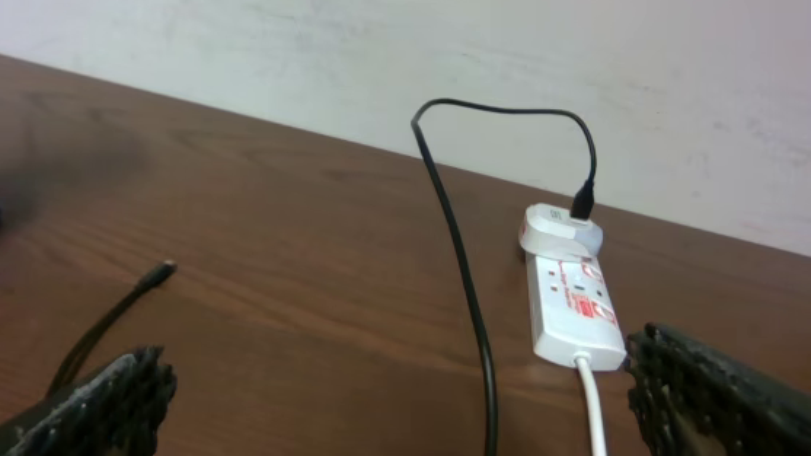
the white adapter seen at 577,329 less than 50 centimeters from the end effector fingertips
Reply YES or NO. Answer: YES
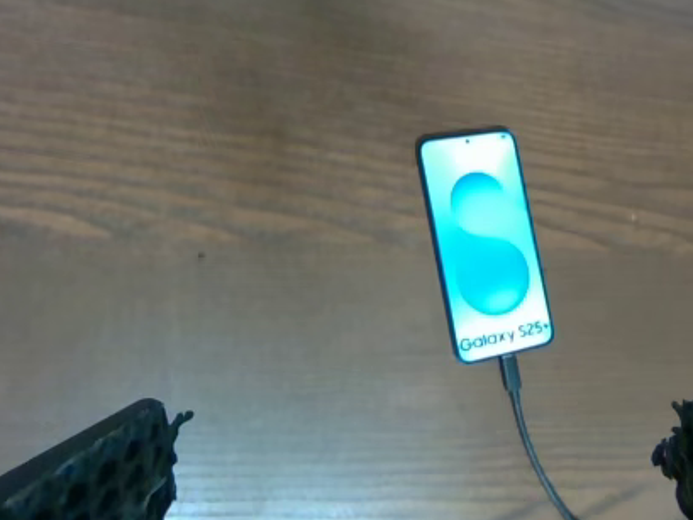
the phone seen at 470,160 less than 13 centimeters from the end effector fingertips
Reply YES or NO. Answer: NO
